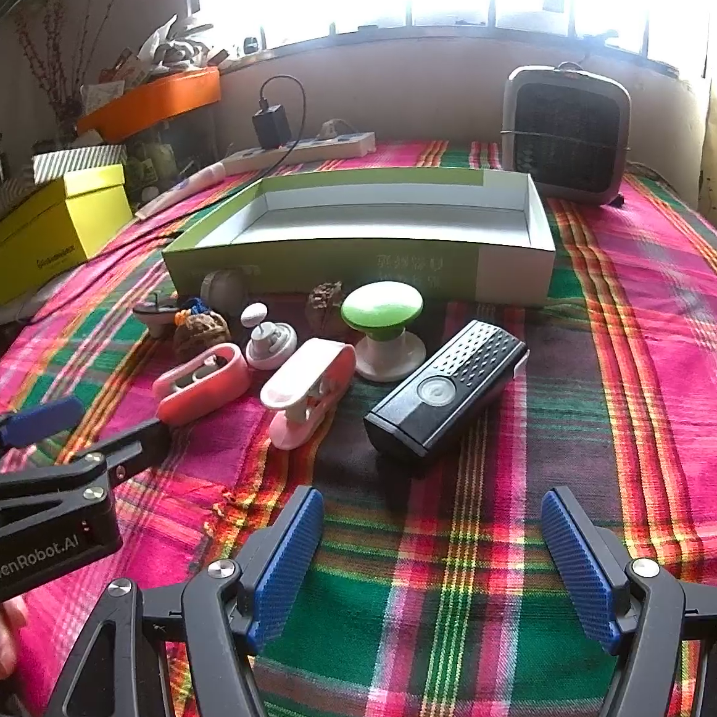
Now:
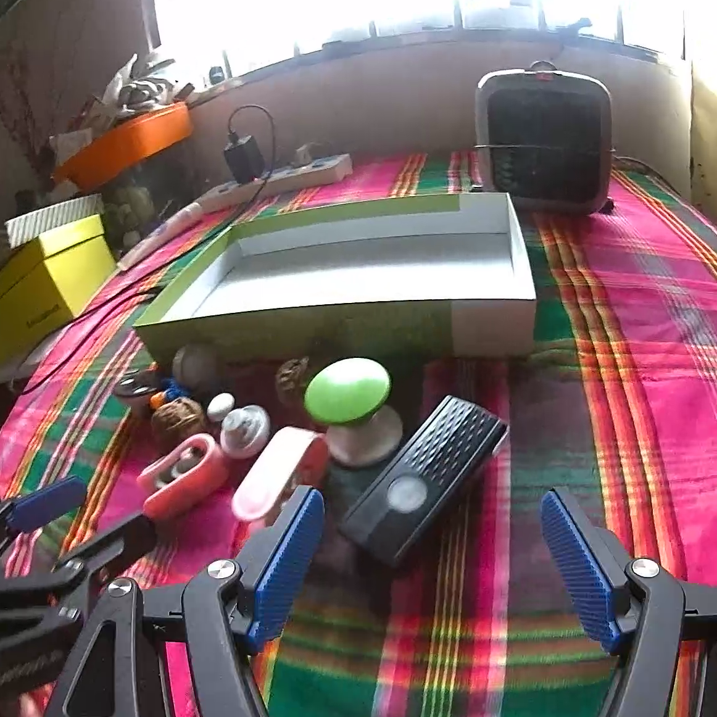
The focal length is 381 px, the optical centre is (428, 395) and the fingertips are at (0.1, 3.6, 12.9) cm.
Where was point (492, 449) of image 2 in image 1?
[514, 366]
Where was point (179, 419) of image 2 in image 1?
[206, 328]
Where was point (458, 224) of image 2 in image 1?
[480, 196]
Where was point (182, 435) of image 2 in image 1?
[207, 344]
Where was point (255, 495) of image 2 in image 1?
[282, 389]
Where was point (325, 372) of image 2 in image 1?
[359, 291]
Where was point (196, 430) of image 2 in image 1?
[222, 340]
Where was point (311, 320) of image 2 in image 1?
[343, 256]
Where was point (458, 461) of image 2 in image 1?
[485, 369]
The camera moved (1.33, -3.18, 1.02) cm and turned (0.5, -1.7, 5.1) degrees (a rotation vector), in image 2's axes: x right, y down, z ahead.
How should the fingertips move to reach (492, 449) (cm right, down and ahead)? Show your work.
Match in image 1: (514, 366)
Lens distortion: small
Without the rotation = (514, 366) rotated by (-0.5, 1.7, -5.1) degrees = (523, 361)
Parallax in y = 361 − 449 = -88 px
Pixels from centre = 361 − 395 = -34 px
Depth = (focal length × move down − pixels from centre × move ahead) ÷ parallax = (381 × (-3.18) − (-34) × 1.02) ÷ (-88) = (-1211.58 − (-34.68)) ÷ (-88) = -1176.9 ÷ (-88) = 13.4 cm
Right of the camera = (x − centre x) × depth ÷ focal length = (492 − 428) × 13.4 ÷ 381 = 2.3 cm
Down from the camera = (y − centre y) × depth ÷ focal length = (449 − 395) × 13.4 ÷ 381 = 1.9 cm
Offset = (right, down, depth) − fingertips = (2.3, 1.9, 13.4) − (0.1, 3.6, 12.9) = (2.2, -1.7, 0.5) cm
Between the fingers? maybe
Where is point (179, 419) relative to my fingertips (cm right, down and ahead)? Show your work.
Match in image 1: (206, 328)
Lens distortion: too large to triangulate
Depth ≈ 14.9 cm
Right of the camera ≈ -11.6 cm
Down from the camera ≈ 1.1 cm
Offset = (right, down, depth) − fingertips = (-11.6, 1.1, 14.9) − (0.1, 3.6, 12.9) = (-11.7, -2.5, 2.0) cm
Between the fingers? no
